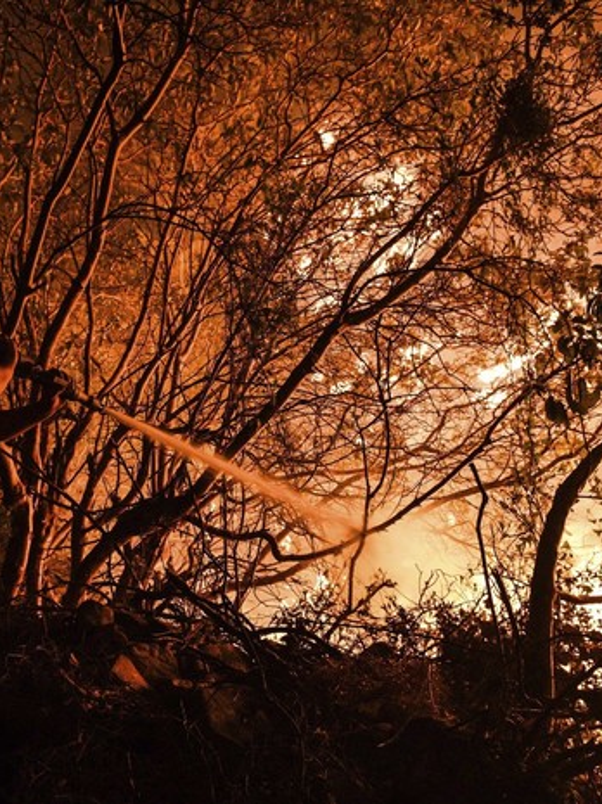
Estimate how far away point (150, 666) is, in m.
4.371
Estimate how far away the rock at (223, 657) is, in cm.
469.5
